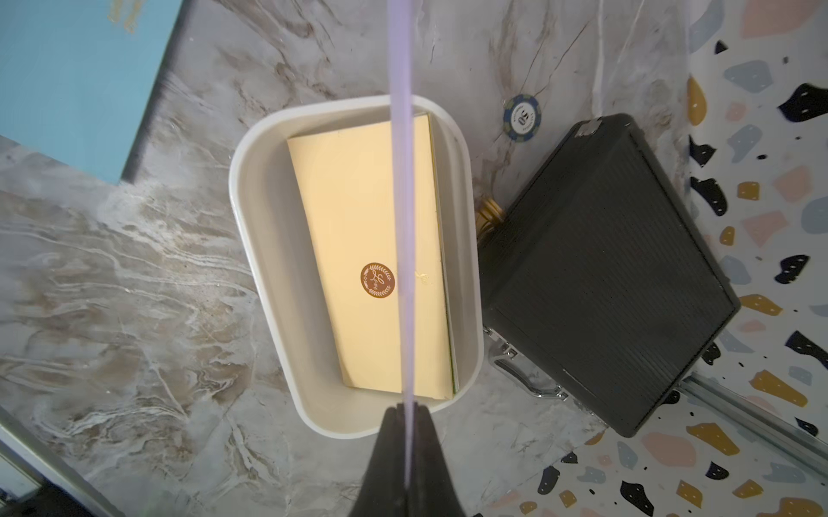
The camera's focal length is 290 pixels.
- How far is the white storage box at x=343, y=412 away from the brown seal at x=375, y=277, in cm? Reply in plain English.
- Best guess: 12.3 centimetres.
- For my lab report, what is the width of the brown seal, in cm? Reply in plain English.
- Something like 3.0 centimetres.
- I want to know how far the brown seal is from the camera. I need it in cm. Reply in plain English.
- 23.8 centimetres from the camera.
